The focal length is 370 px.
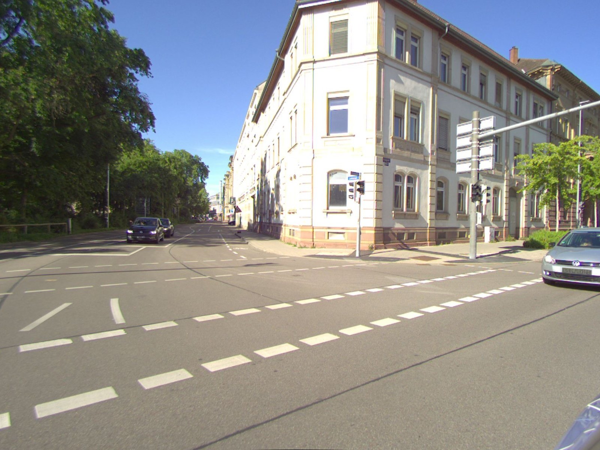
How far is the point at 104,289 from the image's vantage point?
770 centimetres

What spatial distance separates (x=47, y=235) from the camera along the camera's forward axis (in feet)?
74.2

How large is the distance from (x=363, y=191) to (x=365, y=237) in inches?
121

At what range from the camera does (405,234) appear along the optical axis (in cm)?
1960

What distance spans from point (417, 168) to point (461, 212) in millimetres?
5490

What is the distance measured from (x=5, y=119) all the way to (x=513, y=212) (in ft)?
117

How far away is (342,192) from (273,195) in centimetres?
1322

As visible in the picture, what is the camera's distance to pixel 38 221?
24.5 m

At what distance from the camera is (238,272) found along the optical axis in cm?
1048

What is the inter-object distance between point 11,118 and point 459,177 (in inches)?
1019

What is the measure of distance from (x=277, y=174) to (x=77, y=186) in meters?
18.6

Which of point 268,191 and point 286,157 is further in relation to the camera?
point 268,191

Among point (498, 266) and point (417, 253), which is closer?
point (498, 266)

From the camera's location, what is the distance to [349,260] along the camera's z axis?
14400mm

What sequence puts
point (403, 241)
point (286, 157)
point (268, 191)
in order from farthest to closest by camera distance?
point (268, 191) → point (286, 157) → point (403, 241)

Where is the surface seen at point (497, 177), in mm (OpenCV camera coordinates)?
(14054, -3231, 26368)

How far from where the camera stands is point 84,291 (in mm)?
7489

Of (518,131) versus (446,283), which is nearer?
(446,283)

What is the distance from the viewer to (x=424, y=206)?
20.6m

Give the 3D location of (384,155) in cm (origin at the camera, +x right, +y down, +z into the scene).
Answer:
(418, -331, 1836)

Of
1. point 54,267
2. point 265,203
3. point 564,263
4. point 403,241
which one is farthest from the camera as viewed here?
point 265,203

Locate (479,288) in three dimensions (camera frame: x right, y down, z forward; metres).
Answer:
(4.17, 1.41, 8.63)

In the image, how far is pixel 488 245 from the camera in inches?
826
